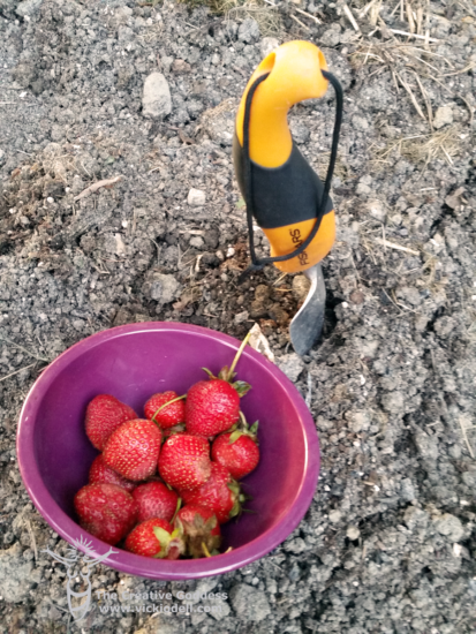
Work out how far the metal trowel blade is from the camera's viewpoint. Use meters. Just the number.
0.531
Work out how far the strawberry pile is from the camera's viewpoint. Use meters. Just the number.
0.466
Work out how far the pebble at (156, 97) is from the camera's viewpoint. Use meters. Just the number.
0.648
